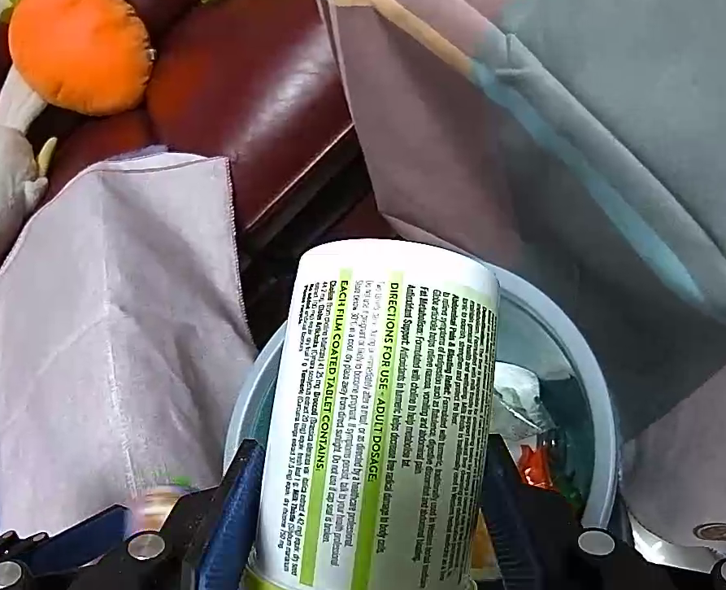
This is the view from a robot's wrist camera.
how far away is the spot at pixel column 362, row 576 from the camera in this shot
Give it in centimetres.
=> It's 8.1 cm away.
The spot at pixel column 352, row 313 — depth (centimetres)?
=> Estimated at 9.7 cm.
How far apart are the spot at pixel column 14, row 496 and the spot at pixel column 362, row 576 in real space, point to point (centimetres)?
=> Looks like 38.7 cm.
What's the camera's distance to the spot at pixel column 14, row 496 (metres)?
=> Around 0.314 m.
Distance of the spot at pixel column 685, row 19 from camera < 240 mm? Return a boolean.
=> True
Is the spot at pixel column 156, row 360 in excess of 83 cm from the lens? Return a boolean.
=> False
